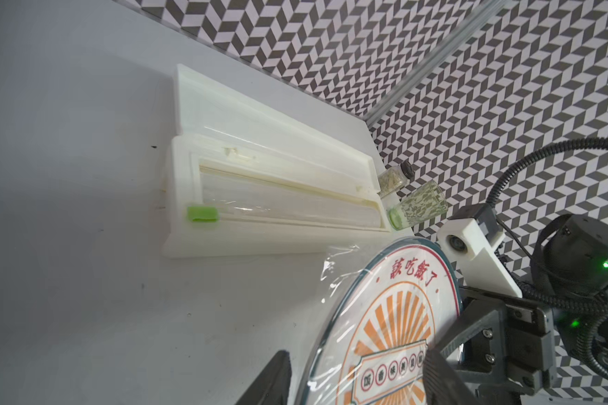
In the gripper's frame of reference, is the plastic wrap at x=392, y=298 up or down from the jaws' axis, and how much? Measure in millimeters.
down by 25 mm
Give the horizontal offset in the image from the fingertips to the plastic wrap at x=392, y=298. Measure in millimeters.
right by 36 mm
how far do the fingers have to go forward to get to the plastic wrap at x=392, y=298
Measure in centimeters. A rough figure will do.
5 cm
